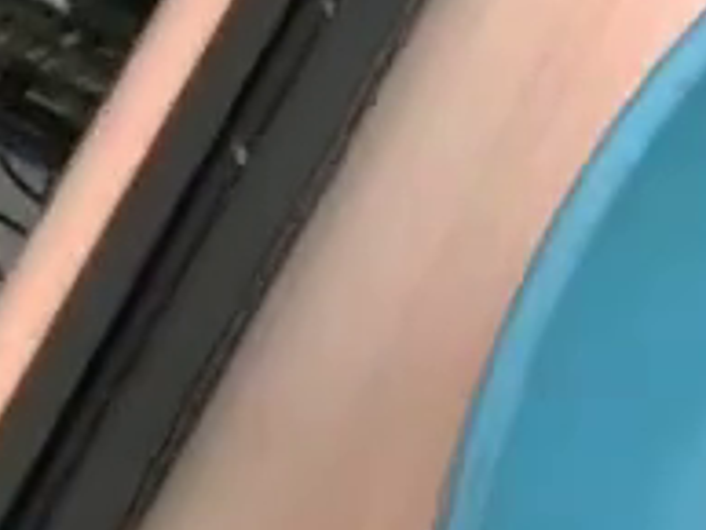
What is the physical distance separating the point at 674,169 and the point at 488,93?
5.9 cm

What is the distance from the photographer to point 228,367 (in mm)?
156

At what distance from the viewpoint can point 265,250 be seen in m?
0.156

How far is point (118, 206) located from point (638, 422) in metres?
0.067

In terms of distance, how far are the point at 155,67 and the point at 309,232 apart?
0.094ft

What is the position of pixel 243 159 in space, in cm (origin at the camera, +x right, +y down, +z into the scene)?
(-1.4, -1.3, 15.0)

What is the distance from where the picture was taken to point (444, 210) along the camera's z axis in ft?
0.522

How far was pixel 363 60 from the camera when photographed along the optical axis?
0.521 feet

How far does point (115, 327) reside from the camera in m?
0.144

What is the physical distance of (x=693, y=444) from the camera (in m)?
0.125

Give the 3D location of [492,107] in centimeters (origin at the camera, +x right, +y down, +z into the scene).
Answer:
(1.8, -2.0, 16.1)

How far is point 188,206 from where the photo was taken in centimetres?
14.7

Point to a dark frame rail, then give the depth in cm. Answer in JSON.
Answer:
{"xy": [181, 305], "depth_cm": 14.9}

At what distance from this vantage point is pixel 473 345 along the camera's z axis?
0.156 meters
